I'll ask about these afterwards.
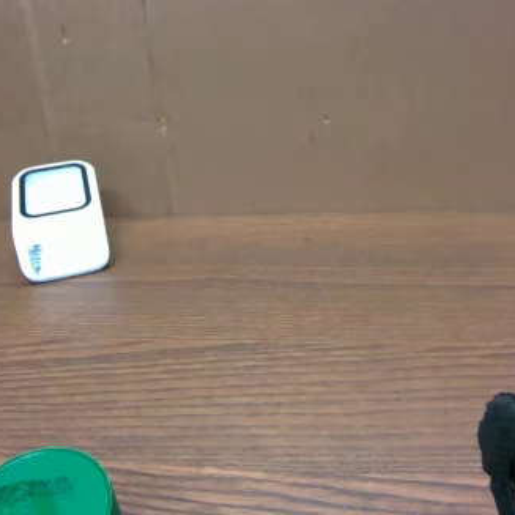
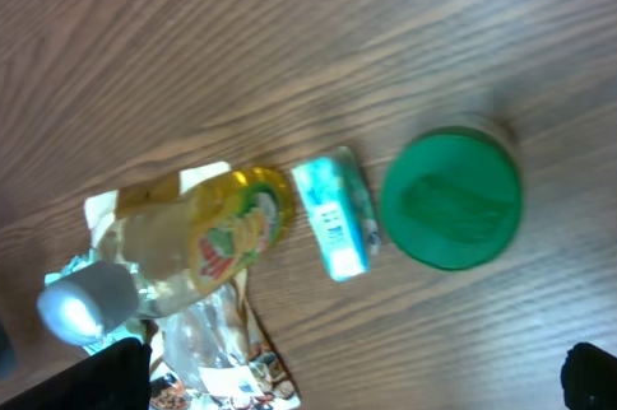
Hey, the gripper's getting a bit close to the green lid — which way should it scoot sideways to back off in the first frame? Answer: right
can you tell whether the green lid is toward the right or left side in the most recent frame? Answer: right
